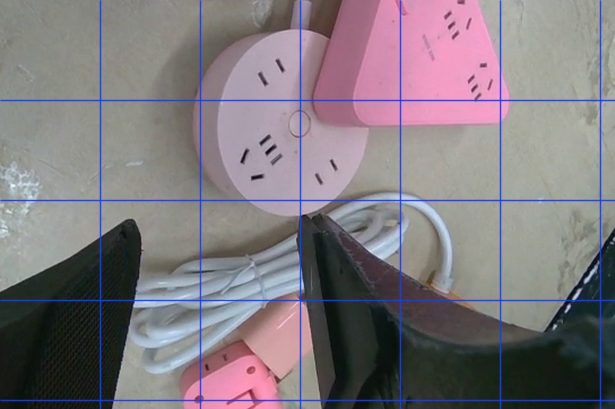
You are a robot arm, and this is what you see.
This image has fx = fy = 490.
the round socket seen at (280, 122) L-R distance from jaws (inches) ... right by 0.9
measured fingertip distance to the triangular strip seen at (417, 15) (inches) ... 6.7
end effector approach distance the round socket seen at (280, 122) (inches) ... 3.8
